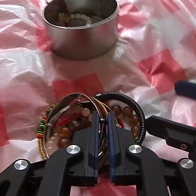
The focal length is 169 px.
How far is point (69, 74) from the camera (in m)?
0.19
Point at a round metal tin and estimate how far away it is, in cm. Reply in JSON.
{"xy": [82, 34], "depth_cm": 18.0}
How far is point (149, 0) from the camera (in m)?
0.28
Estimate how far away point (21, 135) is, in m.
0.13
